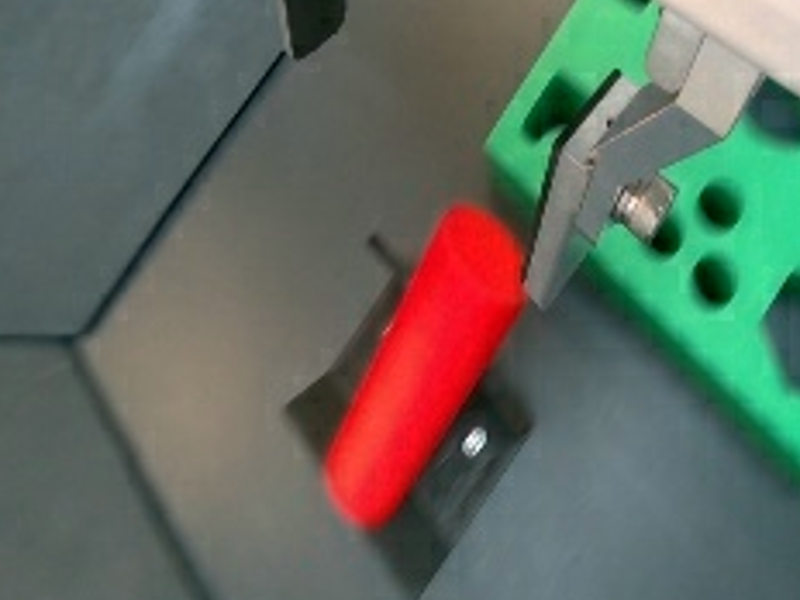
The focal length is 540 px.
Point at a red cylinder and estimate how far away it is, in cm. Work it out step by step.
Location: (467, 294)
Endpoints: (380, 348), (470, 392)
Span in pixels = sqrt((470 - 380)^2 + (392 - 348)^2) = 100 px
Physical span: about 4.8 cm
Depth = focal length * physical span / span in pixels = 540 * 4.8 / 100 = 25.9 cm
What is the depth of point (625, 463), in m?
0.326
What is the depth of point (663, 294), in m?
0.291
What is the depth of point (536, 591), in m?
0.326
